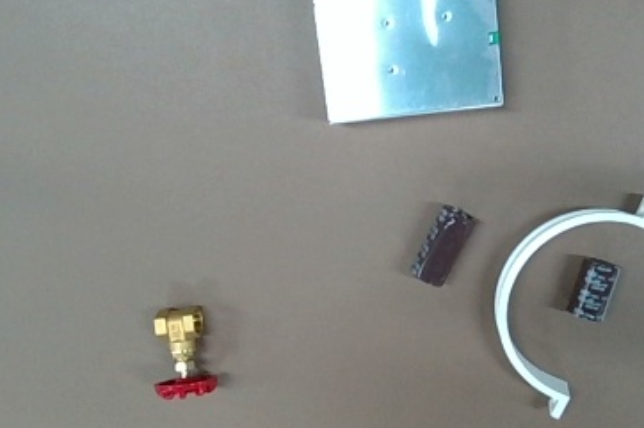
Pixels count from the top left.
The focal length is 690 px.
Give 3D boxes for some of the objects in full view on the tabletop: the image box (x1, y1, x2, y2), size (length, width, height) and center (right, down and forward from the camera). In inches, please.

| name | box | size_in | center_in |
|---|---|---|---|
| brass valve | [153, 305, 205, 378] | [2.4, 1.5, 0.8] | [-4.4, 4.2, 23.5] |

